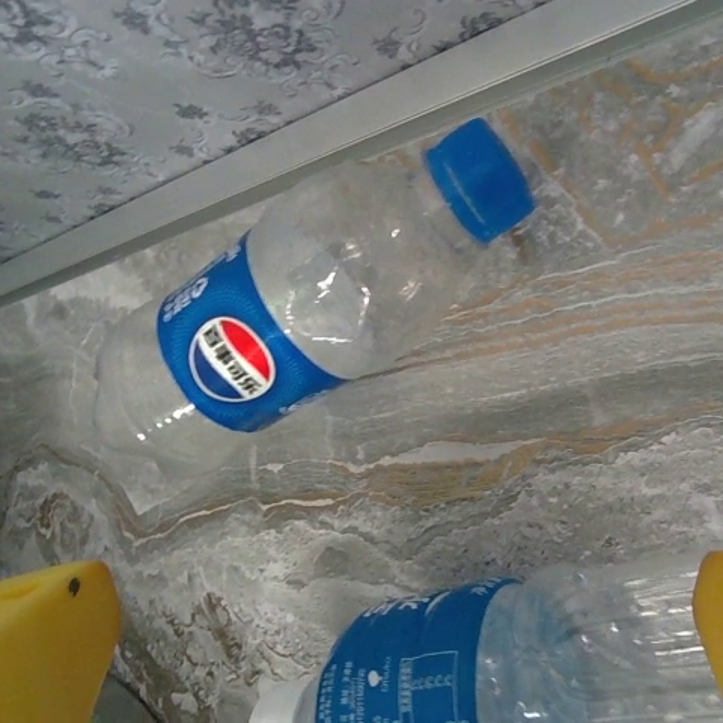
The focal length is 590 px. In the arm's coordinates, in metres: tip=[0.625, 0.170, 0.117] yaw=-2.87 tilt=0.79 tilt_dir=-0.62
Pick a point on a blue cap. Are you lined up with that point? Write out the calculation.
Blue cap: at (479, 179)
Going straight down, the gripper lands at: (572, 520)
Offset right in the image ≈ -0.005 m
Offset up in the image ≈ 0.089 m
Image right, in the arm's axes = (cos(yaw), sin(yaw)) = (cos(-2.87), sin(-2.87)) = (-0.963, -0.268)
Image up, in the arm's axes = (-sin(yaw), cos(yaw)) = (0.268, -0.963)
Move = offset right × image right + offset up × image up = -0.005 × (-0.963, -0.268) + 0.089 × (0.268, -0.963) = (0.029, -0.084) m
Target = tip + move = (0.625, 0.170) + (0.029, -0.084) = (0.654, 0.086) m
Length of the move = √(0.029² + (-0.084)²) = 0.089 m
Lined up (within 0.02 m)? 0.089 ≥ 0.02, so no
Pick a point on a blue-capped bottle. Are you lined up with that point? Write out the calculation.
Blue-capped bottle: at (353, 267)
Going straight down, the gripper lands at: (572, 520)
Offset right in the image ≈ -0.040 m
Offset up in the image ≈ 0.070 m
Image right, in the arm's axes = (cos(yaw), sin(yaw)) = (cos(-2.87), sin(-2.87)) = (-0.963, -0.268)
Image up, in the arm's axes = (-sin(yaw), cos(yaw)) = (0.268, -0.963)
Move = offset right × image right + offset up × image up = -0.040 × (-0.963, -0.268) + 0.070 × (0.268, -0.963) = (0.057, -0.057) m
Target = tip + move = (0.625, 0.170) + (0.057, -0.057) = (0.682, 0.113) m
Length of the move = √(0.057² + (-0.057)²) = 0.081 m
Lined up (within 0.02 m)? 0.081 ≥ 0.02, so no
